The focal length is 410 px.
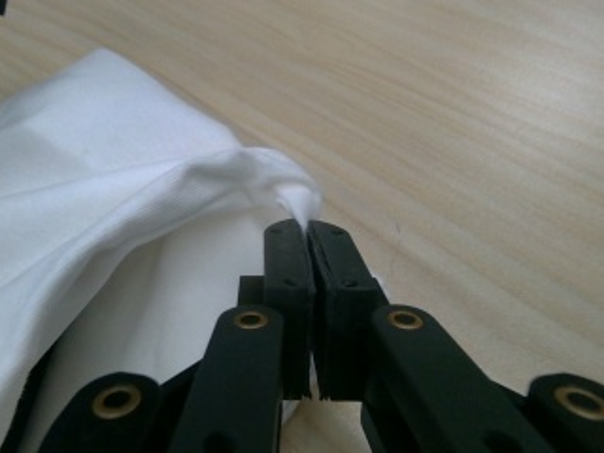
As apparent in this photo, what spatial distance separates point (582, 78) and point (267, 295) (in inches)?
6.55

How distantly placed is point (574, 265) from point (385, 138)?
74 mm

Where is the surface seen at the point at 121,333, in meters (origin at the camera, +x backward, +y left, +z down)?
(-0.114, 0.052, 0.031)

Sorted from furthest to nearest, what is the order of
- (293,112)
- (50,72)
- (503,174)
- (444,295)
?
(50,72)
(293,112)
(503,174)
(444,295)

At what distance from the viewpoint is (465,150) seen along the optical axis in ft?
0.52

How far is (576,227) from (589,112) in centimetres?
5.2

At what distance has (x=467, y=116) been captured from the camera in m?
0.17

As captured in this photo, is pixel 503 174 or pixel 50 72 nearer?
pixel 503 174

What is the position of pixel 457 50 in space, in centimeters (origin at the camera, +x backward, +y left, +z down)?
(-18.4, -6.7, -7.7)

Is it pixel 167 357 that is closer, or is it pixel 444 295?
pixel 167 357

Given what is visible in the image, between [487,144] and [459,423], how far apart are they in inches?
5.10

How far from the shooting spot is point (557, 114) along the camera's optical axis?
163 millimetres

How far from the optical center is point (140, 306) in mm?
119

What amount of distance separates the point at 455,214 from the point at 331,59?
0.09 meters

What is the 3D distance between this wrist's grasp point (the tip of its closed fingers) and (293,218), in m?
0.009

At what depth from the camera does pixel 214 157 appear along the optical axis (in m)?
0.11

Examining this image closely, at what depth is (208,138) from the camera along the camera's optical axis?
0.12 metres

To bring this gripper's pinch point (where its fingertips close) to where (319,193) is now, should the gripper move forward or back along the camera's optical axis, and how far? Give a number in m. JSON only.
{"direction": "forward", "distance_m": 0.033}

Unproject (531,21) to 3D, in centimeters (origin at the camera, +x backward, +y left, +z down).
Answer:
(-19.0, -10.0, -9.0)

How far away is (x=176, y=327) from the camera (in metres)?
0.11

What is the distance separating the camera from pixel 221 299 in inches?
4.63

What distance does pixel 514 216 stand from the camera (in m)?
0.14

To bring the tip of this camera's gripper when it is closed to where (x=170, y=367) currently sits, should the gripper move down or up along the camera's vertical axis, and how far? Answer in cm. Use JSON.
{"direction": "down", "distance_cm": 3.0}

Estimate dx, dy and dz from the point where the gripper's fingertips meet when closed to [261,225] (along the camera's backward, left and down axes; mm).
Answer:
(-22, 12, -7)

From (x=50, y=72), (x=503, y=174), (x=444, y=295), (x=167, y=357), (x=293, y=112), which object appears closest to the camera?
(x=167, y=357)

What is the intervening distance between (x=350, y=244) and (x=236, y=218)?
0.180ft

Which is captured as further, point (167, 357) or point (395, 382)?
point (167, 357)
